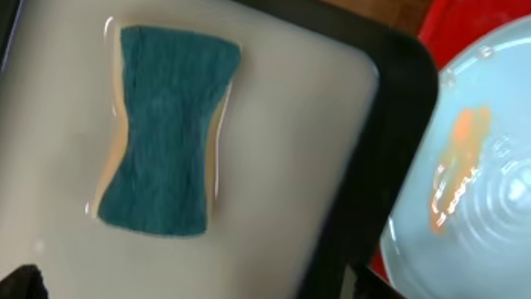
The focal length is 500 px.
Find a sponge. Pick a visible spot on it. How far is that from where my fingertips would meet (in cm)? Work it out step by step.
Where the fingertips would meet: at (189, 290), depth ≈ 9.5 cm
Sponge: at (174, 66), depth ≈ 20.4 cm
Forward = object depth - fingertip depth = 20.4 - 9.5 = 10.9 cm
Right of the fingertips ≈ -0.7 cm
Down from the fingertips ≈ -5.4 cm
Straight-line distance = √(forward² + right² + down²) = √(10.9² + (-0.7)² + (-5.4)²) = 12.2 cm
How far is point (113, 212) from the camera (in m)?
0.21
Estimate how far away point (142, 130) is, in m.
0.21
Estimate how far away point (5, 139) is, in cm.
22.7
